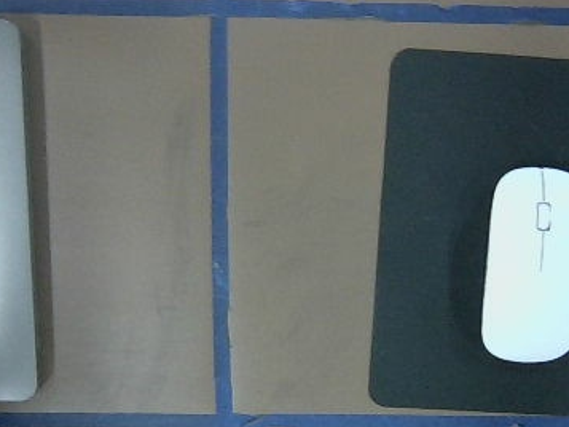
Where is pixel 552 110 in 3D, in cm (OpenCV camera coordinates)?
(14.8, -5.7, 40.5)

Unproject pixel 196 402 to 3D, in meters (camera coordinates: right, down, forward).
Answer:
(-0.051, 0.110, 0.429)

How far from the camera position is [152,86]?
0.415 m

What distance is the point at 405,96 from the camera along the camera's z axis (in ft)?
1.338

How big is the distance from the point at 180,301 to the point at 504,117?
20.9 cm

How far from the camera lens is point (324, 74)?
410 mm

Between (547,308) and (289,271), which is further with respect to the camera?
(289,271)

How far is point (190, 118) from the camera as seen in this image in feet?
1.364

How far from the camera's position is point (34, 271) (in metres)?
0.425

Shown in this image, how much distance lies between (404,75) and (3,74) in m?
0.213

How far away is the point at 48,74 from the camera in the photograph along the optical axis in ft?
1.370

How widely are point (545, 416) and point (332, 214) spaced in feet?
0.572

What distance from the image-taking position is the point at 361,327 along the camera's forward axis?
0.420 metres

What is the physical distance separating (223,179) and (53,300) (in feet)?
0.391

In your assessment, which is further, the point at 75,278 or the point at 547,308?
the point at 75,278

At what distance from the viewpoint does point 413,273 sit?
1.364ft

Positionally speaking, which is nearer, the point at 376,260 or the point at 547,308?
the point at 547,308

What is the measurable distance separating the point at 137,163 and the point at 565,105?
0.237 meters

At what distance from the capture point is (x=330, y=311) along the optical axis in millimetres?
420

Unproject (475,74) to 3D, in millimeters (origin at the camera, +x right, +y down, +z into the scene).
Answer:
(104, -76, 405)

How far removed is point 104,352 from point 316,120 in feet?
0.588
